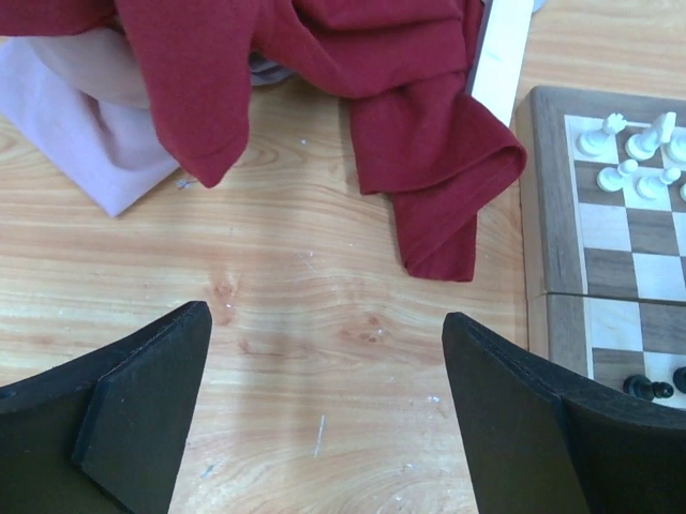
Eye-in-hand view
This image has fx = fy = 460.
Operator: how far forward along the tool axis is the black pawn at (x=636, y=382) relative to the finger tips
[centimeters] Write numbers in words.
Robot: Three centimetres.
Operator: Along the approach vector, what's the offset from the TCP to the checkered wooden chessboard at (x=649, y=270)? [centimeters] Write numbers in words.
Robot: Nine centimetres.
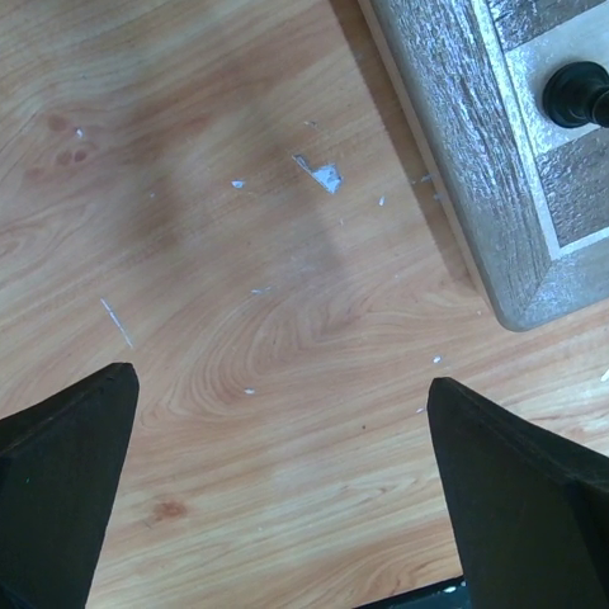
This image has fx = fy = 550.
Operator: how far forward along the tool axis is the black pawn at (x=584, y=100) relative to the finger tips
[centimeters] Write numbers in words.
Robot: Four centimetres.
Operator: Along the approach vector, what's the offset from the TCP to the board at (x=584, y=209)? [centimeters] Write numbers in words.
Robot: Four centimetres.
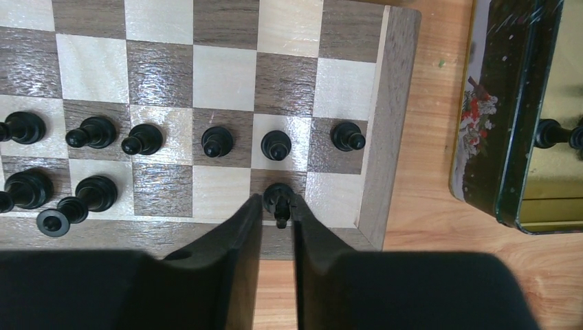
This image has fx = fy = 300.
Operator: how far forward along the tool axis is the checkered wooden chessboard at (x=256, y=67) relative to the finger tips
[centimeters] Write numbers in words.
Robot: Five centimetres.
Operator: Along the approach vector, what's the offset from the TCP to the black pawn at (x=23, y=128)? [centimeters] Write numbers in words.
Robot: Two centimetres.
